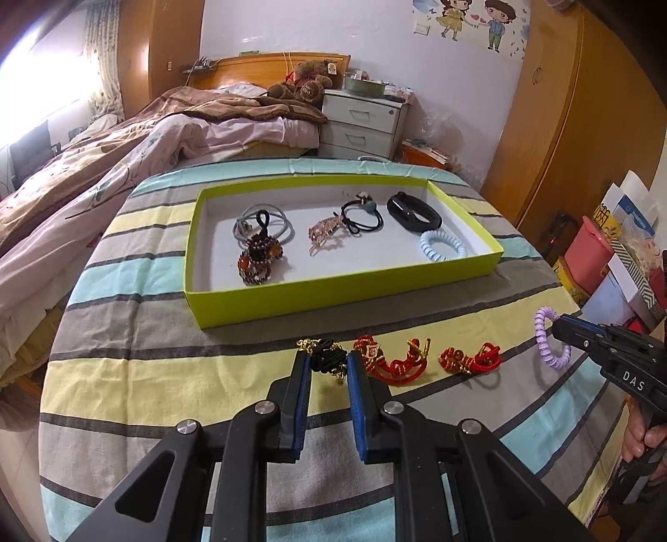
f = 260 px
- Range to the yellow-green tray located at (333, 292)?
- 16.8 cm
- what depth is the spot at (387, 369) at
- 14.8 cm
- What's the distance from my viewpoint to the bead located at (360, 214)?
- 26.9 cm
